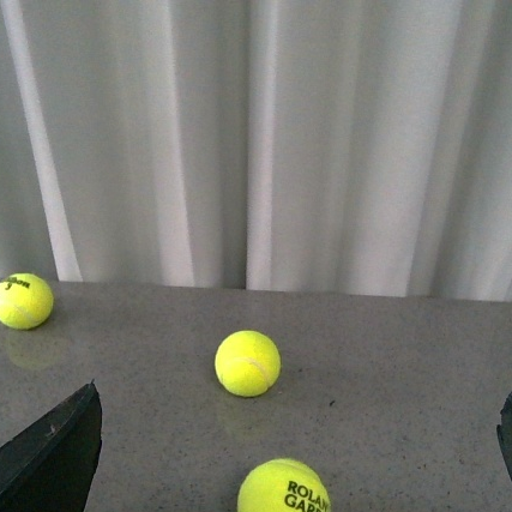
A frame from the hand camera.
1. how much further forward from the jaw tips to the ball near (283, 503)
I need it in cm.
I'd say 13.4 centimeters.
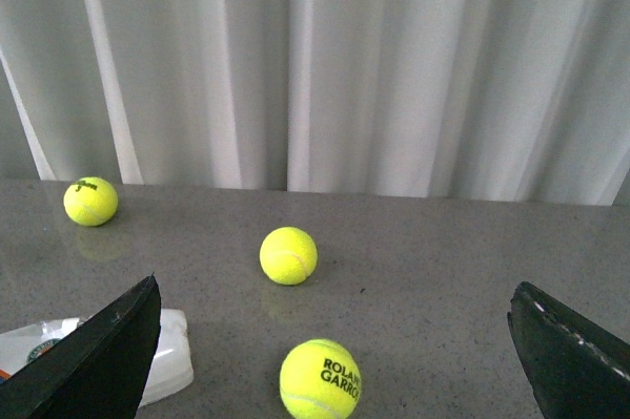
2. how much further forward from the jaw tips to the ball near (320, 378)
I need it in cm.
I'd say 13.4 centimeters.
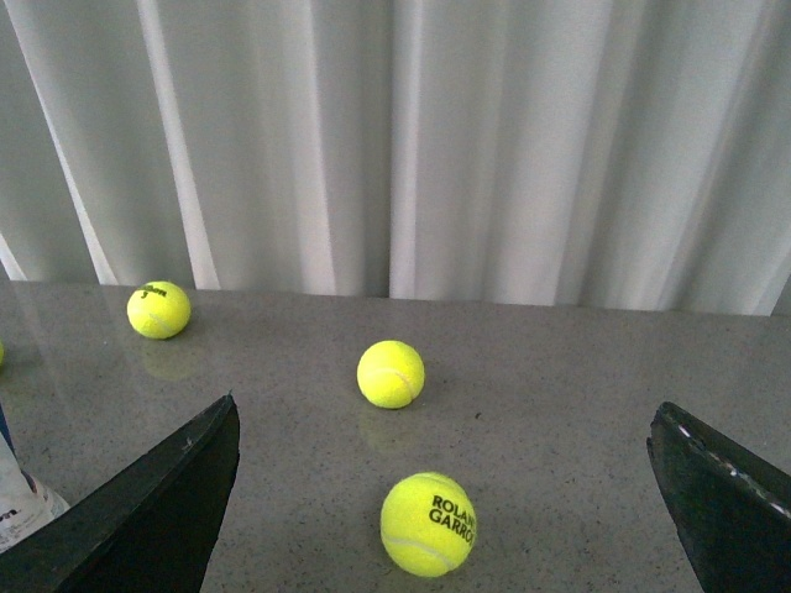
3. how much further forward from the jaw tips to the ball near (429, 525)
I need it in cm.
I'd say 13.0 centimeters.
